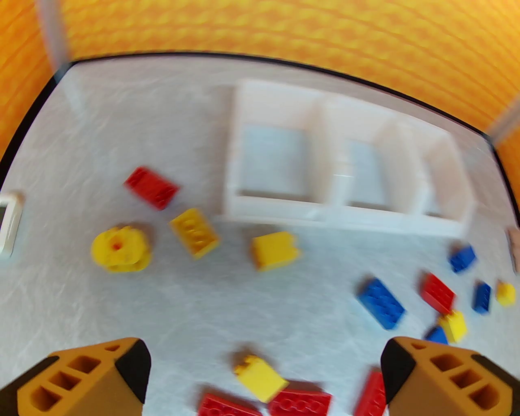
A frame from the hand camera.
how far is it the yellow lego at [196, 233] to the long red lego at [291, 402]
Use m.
0.21 metres
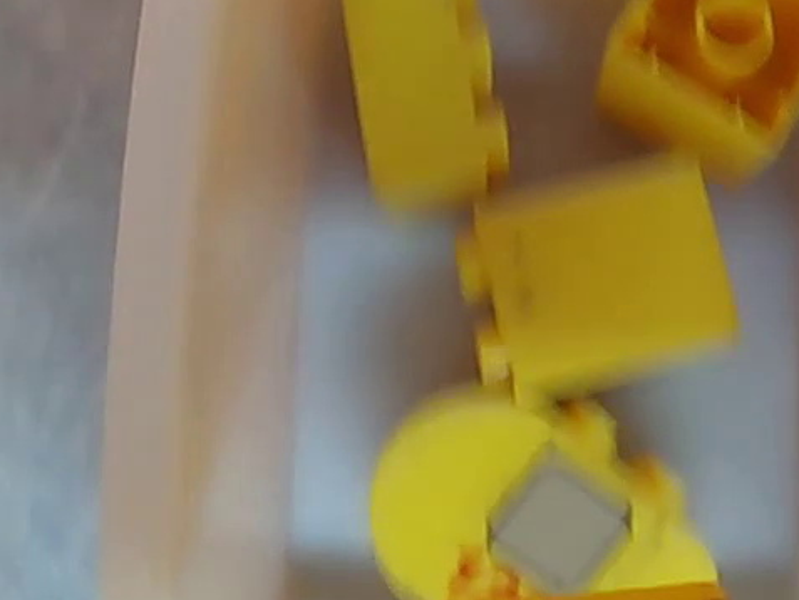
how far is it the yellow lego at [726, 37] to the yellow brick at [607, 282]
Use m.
0.05 metres
